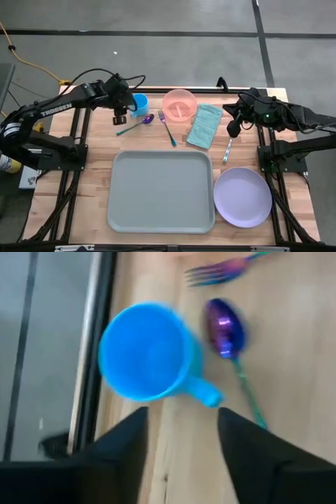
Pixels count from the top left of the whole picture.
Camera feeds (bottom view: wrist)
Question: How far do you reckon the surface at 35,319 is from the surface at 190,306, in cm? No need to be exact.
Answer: 164 centimetres.

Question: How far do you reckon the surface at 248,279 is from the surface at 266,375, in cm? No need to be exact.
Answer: 11 centimetres.

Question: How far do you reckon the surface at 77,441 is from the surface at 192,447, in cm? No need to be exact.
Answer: 16 centimetres.

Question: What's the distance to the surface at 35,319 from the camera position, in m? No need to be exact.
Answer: 1.57 metres.

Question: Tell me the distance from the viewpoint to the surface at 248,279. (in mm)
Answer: 252 millimetres.

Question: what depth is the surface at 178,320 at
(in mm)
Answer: 191 millimetres.

